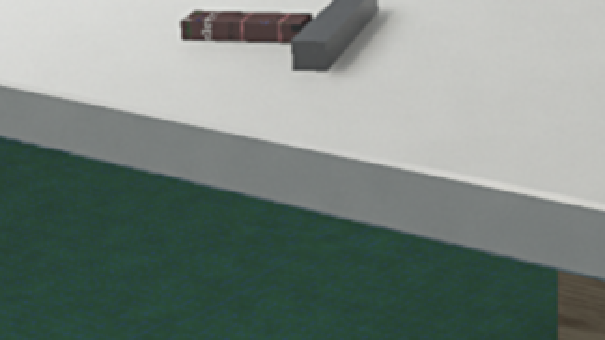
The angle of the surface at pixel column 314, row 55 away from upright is 0°.
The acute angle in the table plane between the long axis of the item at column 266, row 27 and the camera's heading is 74°.
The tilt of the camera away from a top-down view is 72°.
